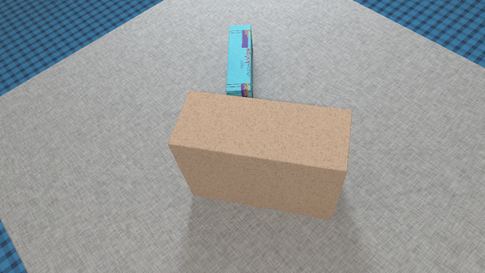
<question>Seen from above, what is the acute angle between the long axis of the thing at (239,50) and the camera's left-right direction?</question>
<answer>89°</answer>
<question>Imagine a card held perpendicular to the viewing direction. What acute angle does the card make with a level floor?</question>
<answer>34°</answer>
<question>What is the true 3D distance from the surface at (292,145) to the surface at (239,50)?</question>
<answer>281 mm</answer>
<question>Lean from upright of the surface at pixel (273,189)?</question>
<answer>0°</answer>
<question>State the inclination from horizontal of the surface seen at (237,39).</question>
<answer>0°</answer>
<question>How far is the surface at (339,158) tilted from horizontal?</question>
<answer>0°</answer>
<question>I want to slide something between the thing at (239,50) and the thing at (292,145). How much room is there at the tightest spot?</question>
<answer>76 mm</answer>
